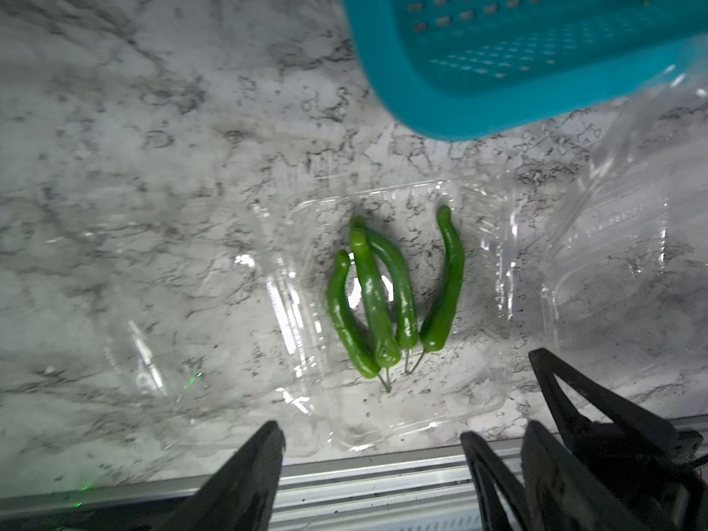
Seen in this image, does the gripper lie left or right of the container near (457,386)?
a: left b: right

a

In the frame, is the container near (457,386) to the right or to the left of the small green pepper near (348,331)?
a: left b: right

b

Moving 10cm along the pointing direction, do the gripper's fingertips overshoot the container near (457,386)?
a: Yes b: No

b

